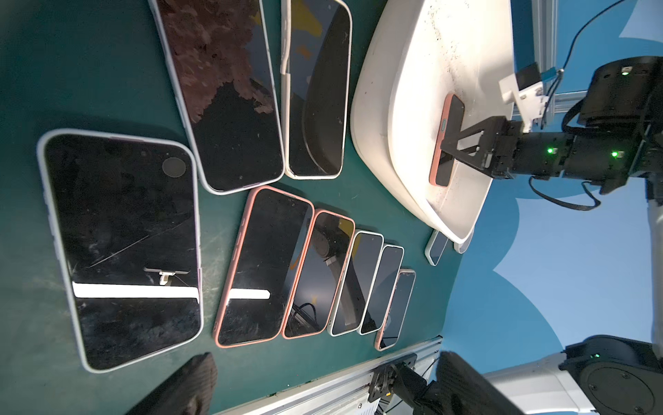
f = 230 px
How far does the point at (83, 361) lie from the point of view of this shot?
6.1 inches.

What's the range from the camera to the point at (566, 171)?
11.7 inches.

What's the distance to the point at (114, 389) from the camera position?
6.9 inches.

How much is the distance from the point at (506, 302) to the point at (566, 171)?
20.1 inches.

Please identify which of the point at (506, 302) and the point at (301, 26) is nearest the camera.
The point at (301, 26).

